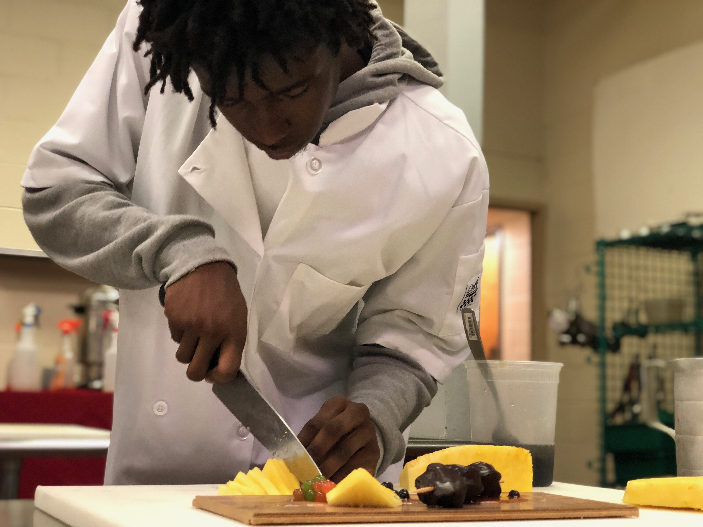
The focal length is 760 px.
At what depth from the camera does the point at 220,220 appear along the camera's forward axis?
3.47ft

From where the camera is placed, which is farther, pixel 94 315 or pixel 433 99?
pixel 94 315

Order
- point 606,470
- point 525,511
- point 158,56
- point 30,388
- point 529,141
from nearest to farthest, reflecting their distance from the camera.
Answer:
point 525,511
point 158,56
point 30,388
point 606,470
point 529,141

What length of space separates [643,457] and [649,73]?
6.56 feet

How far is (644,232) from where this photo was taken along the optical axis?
334cm

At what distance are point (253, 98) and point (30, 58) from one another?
272 cm

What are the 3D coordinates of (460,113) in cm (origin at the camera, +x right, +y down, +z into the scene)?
(16, -22, 112)

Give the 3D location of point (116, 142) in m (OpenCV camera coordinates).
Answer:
(-0.32, -0.16, 1.03)

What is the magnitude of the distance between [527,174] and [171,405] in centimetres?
386

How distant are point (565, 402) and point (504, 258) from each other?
964 millimetres

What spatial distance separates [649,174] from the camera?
3.94 meters

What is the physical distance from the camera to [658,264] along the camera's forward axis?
4254 mm

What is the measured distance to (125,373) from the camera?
1057mm

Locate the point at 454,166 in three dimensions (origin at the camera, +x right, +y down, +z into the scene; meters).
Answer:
(0.14, -0.13, 1.05)

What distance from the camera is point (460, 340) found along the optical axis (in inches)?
43.9

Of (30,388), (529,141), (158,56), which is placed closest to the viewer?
(158,56)

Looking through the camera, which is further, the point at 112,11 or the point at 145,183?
the point at 112,11

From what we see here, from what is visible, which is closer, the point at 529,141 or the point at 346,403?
the point at 346,403

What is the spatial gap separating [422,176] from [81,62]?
2.67 metres

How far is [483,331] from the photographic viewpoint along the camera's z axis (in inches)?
184

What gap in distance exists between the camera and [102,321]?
10.4ft

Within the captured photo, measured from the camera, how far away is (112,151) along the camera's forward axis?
1.03 meters

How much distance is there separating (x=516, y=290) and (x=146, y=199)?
382 centimetres
